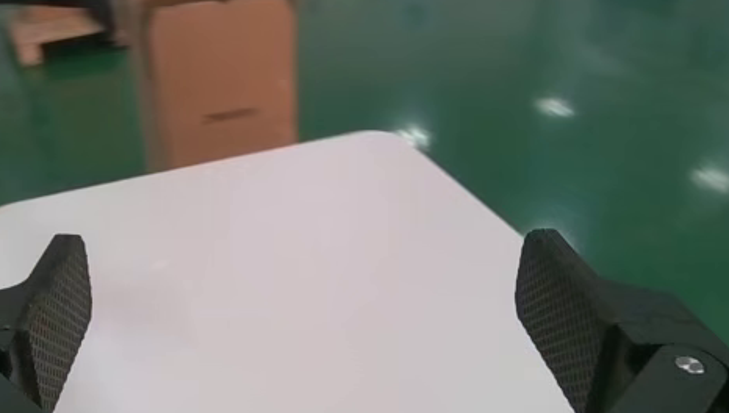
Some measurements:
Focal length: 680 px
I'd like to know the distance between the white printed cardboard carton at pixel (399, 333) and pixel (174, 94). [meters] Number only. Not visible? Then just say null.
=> null
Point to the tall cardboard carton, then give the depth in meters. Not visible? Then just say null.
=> (216, 57), 1.27 m
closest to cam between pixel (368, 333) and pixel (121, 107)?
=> pixel (368, 333)
